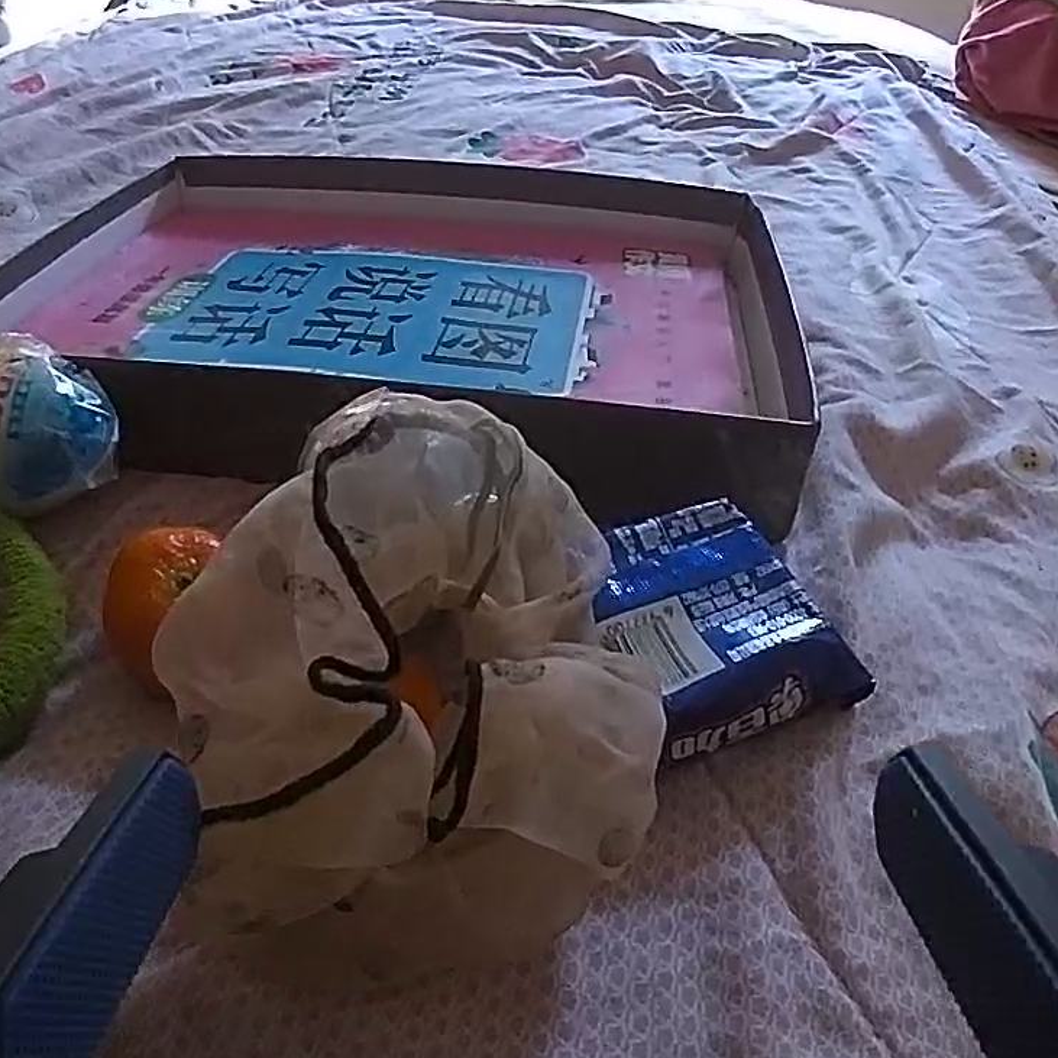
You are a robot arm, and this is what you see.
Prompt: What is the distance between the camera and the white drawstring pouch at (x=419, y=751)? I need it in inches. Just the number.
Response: 4.7

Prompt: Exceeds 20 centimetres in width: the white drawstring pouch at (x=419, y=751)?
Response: no

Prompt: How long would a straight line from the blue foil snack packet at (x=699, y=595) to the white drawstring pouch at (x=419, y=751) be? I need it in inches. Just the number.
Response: 3.7

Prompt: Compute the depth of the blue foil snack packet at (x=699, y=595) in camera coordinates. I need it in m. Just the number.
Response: 0.196

